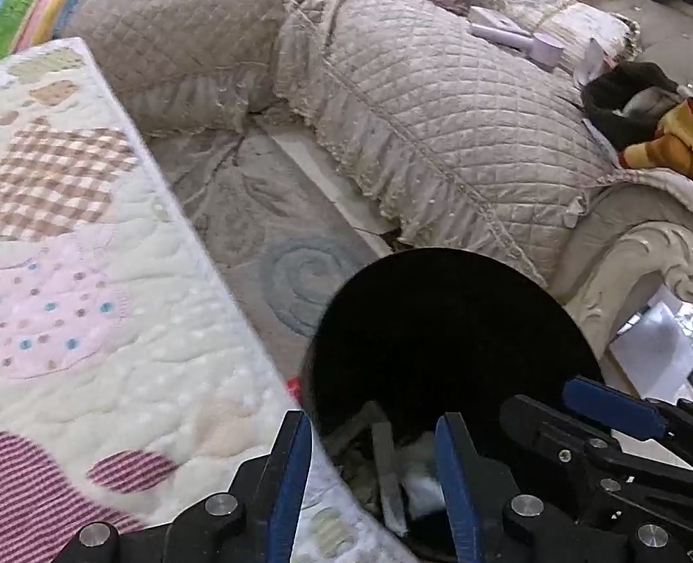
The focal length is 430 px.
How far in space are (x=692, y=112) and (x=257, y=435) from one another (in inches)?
25.64

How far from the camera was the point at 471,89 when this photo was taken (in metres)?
0.658

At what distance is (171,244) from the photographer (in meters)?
0.224

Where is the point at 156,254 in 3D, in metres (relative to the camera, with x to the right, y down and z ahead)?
(-0.102, -0.016, 0.216)

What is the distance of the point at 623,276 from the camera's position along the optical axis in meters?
0.539

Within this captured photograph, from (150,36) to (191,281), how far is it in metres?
0.841

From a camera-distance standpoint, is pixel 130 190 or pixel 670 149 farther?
pixel 670 149

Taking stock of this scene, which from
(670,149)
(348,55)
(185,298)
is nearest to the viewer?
(185,298)

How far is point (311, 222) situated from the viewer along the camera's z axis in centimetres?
92.7

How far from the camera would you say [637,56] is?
2.606 ft

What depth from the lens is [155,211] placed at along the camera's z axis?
234mm

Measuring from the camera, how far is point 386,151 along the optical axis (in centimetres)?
82.5

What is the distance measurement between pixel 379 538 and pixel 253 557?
11.8 centimetres

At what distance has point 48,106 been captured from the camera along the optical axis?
0.889 ft

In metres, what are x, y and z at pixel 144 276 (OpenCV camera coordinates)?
(-0.105, -0.004, 0.206)

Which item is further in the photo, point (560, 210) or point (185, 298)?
point (560, 210)

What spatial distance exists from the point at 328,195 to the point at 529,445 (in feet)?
2.902

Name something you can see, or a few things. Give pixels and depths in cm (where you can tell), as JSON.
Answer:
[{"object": "quilted table", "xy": [50, 300], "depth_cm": 18.5}, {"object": "narrow box", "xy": [389, 482]}]
